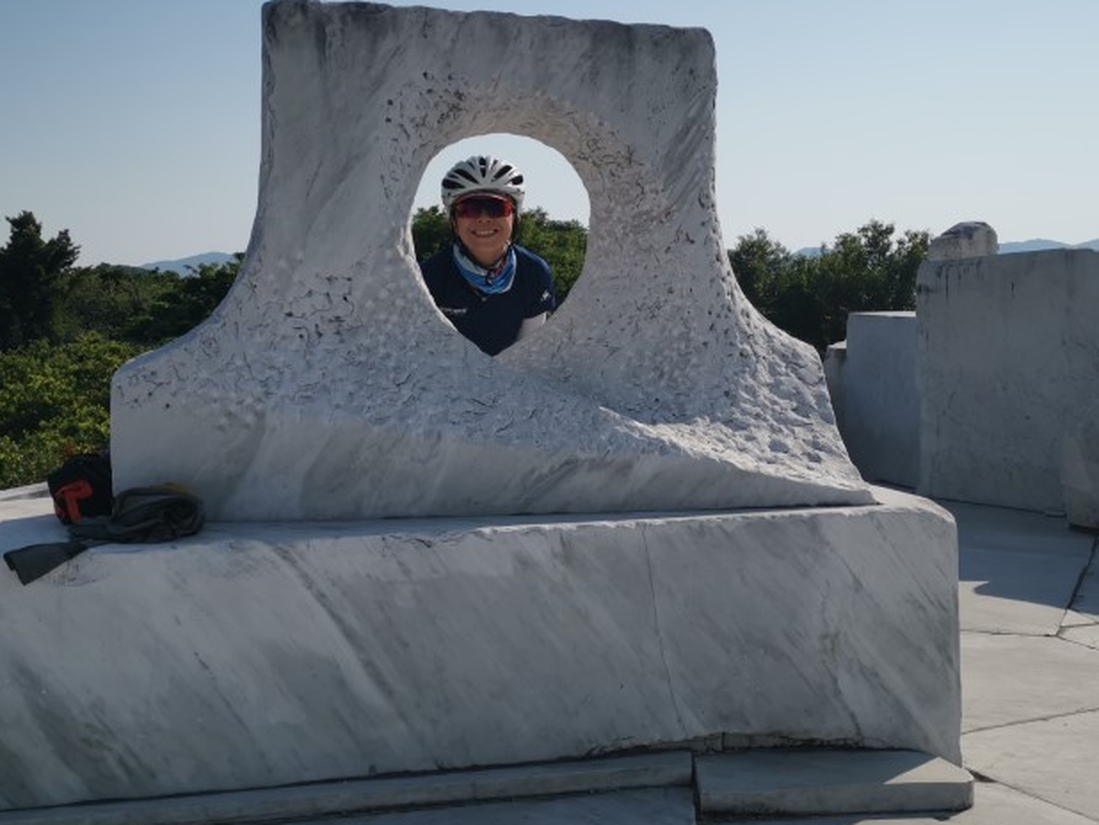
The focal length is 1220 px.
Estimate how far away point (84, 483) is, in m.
3.344
